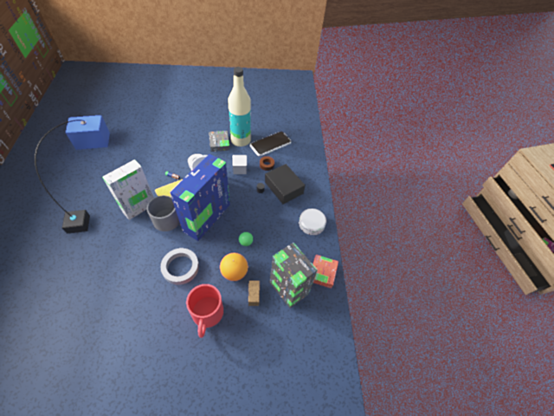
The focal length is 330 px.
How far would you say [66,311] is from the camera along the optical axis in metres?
0.88

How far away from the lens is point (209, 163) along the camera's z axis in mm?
932

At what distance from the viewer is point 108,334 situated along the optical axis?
85.5 cm

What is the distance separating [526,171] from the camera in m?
1.87

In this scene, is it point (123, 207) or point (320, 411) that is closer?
point (320, 411)

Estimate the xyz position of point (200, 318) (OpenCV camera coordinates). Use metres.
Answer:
(-0.190, 0.273, 0.812)

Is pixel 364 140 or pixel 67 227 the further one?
pixel 364 140

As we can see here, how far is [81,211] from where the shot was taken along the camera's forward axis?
101.8 centimetres

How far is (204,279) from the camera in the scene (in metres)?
0.95

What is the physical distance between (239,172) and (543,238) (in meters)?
1.82

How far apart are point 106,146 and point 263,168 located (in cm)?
59.1

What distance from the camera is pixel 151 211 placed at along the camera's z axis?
3.385 ft

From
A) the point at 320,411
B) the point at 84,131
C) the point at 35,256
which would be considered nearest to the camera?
the point at 320,411

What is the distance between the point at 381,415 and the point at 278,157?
4.227ft

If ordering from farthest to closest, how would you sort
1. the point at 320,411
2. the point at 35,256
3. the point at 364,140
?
1. the point at 364,140
2. the point at 35,256
3. the point at 320,411

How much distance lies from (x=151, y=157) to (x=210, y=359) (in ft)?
2.45

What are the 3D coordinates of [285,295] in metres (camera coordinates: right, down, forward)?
(0.022, 0.238, 0.896)

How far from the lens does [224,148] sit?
124.1 centimetres

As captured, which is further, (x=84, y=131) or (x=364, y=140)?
(x=364, y=140)

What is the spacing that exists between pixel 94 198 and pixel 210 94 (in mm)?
666

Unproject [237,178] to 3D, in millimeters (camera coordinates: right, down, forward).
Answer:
(-142, -107, 1179)

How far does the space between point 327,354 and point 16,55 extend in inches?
58.67

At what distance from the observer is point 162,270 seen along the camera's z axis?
937 mm
